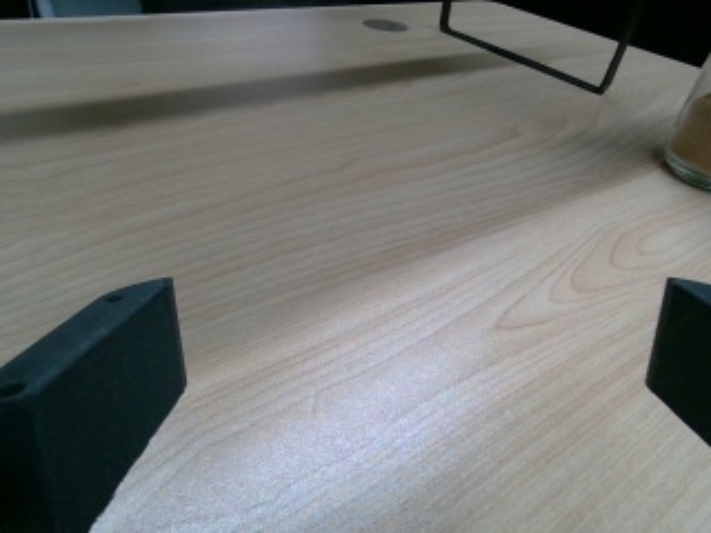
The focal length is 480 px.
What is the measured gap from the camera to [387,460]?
14.4 cm

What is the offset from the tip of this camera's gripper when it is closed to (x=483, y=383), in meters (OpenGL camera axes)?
(0.032, -0.035, -0.057)

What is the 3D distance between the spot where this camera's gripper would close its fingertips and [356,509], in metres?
0.064

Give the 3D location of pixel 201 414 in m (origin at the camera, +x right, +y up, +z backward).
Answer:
(-0.048, -0.046, -0.151)

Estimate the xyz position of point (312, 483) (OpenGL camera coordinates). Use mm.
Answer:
(-12, -61, -136)

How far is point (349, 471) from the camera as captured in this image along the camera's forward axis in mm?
140

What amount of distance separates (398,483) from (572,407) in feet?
0.225

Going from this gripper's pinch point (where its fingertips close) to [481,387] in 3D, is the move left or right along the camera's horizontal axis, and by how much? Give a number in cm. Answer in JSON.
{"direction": "right", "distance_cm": 3.1}

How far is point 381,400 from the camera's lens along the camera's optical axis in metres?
0.159

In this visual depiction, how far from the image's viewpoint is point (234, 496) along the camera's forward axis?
5.18 inches

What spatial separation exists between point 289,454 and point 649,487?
0.109 m

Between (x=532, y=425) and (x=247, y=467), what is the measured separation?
3.59 inches

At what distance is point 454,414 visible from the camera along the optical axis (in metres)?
0.158

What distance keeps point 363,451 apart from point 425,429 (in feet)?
0.071

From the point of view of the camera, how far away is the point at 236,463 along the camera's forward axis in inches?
5.47

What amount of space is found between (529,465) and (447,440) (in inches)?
1.01

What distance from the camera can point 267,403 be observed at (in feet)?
0.510

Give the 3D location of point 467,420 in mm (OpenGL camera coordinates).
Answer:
(37, -51, -156)

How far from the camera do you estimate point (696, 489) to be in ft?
0.473

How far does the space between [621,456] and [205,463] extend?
0.421ft

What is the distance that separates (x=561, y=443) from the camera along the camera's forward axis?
0.153 metres
